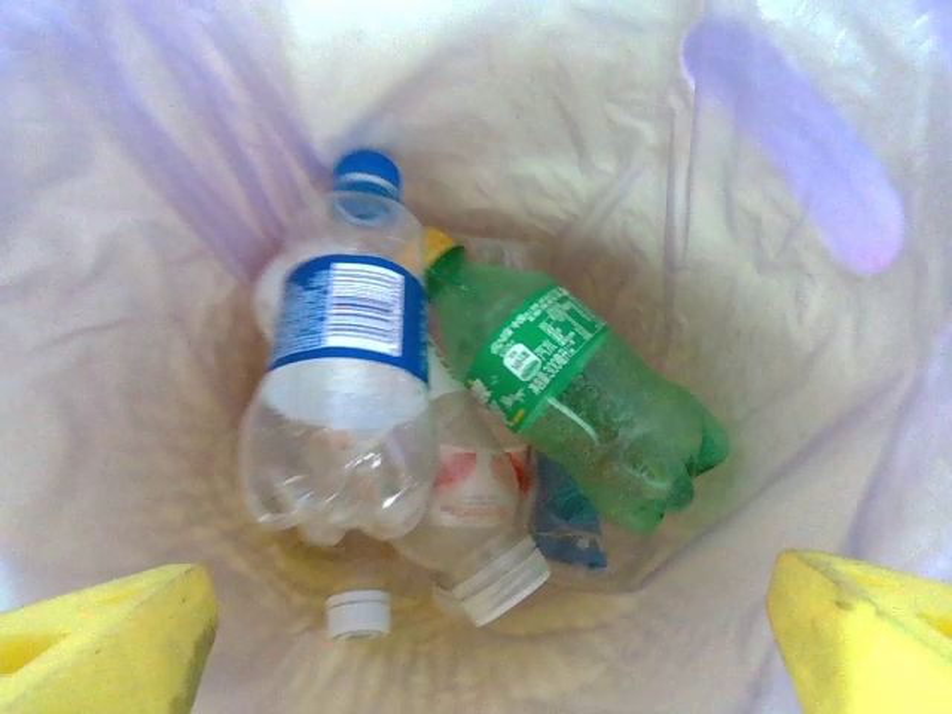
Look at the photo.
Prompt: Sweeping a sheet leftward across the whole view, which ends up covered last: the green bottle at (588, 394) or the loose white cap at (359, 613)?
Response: the loose white cap

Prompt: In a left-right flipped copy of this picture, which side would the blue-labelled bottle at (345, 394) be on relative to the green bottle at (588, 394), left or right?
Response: right

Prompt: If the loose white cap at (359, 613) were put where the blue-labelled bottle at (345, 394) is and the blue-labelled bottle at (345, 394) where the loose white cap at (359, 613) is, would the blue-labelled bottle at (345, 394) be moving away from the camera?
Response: yes

